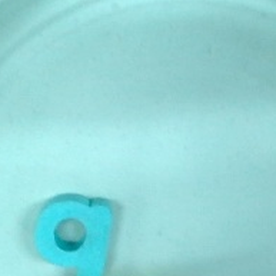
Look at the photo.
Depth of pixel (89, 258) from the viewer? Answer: 0.183m
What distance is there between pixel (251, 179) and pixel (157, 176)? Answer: 0.033m
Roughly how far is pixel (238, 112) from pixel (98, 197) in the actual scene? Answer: 0.055m
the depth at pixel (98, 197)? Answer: 0.186m
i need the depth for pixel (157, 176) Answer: 0.187m
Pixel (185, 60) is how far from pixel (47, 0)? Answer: 0.046m
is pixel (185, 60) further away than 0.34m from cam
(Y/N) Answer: N
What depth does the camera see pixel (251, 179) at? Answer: 0.191m
